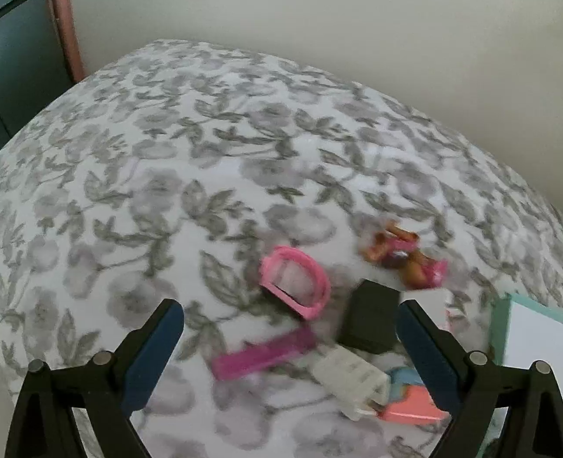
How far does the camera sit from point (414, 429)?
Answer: ~0.156 m.
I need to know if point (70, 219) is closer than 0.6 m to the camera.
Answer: Yes.
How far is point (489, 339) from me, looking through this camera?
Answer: ~0.195 m.
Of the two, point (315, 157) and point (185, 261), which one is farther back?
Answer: Point (315, 157).
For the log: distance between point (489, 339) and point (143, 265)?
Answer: ~0.348 m.
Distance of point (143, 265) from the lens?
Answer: ~0.221 m.
